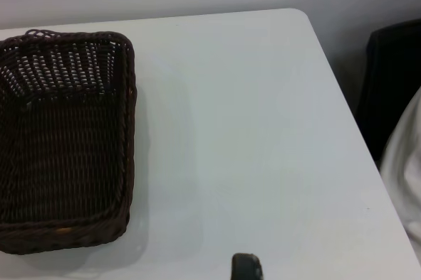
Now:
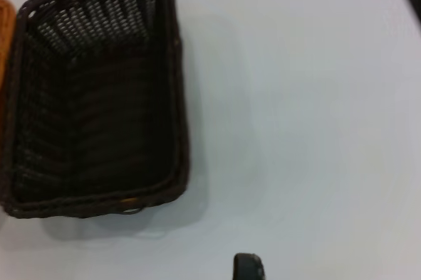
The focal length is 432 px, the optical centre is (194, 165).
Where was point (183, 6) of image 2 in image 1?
[141, 68]
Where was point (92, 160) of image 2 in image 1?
[32, 198]
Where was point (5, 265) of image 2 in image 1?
out of view
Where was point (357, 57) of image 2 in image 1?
[293, 127]
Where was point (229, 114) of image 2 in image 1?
[175, 165]
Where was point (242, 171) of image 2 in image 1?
[183, 218]
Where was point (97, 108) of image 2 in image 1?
[45, 149]
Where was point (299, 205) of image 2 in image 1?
[235, 253]
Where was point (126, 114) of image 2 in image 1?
[74, 157]
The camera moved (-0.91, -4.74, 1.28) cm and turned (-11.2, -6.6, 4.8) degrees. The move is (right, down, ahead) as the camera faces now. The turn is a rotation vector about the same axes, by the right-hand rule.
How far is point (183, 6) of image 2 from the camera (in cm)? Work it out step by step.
Match in image 1: (141, 68)
Lens distortion: small
Corrected for the turn = (141, 68) rotated by (11.2, 6.6, -4.8) degrees = (177, -22)
Disparity in y = -22 - 6 = -28 px
Pixels from centre = -22 - 165 = -187 px
Depth = (focal length * move down - pixels from centre * move ahead) / disparity = (432 * (-4.74) - (-187) * 1.28) / (-28) = (-2047.68 - (-239.36)) / (-28) = -1808.32 / (-28) = 64.6 cm
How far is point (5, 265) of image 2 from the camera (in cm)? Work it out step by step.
Match in image 1: out of view, so can't triangulate
Estimated depth ≈ 50.9 cm
